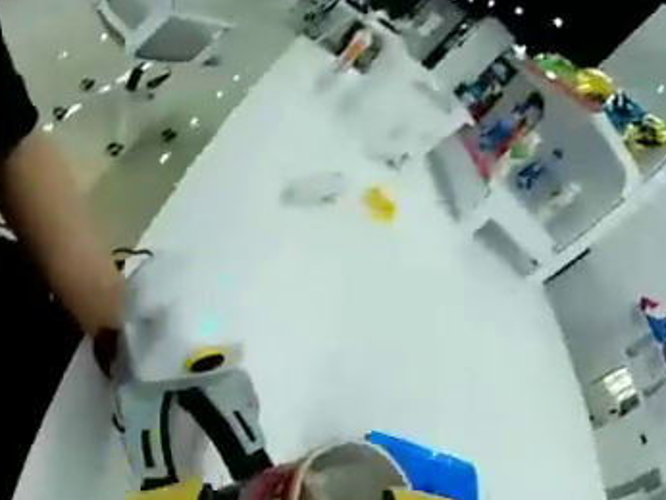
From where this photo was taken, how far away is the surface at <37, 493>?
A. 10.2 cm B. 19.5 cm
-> B. 19.5 cm
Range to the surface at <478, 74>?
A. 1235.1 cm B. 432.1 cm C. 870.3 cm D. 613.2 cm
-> D. 613.2 cm
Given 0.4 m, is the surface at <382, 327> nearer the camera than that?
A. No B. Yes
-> A. No
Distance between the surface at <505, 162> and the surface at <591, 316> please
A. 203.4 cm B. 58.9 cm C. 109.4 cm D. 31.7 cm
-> A. 203.4 cm
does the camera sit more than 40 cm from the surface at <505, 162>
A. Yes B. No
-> A. Yes
